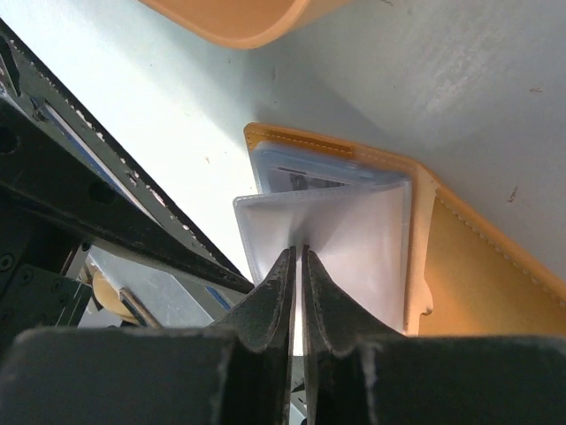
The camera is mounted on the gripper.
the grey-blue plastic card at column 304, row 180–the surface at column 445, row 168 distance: 0.059m
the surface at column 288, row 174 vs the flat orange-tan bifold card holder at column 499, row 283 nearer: the flat orange-tan bifold card holder at column 499, row 283
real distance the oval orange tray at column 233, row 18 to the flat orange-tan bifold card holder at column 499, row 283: 0.122m
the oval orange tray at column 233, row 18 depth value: 0.103m
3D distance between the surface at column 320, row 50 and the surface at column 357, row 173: 0.047m
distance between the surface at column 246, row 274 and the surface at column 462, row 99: 0.218m
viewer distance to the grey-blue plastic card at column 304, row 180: 0.164m
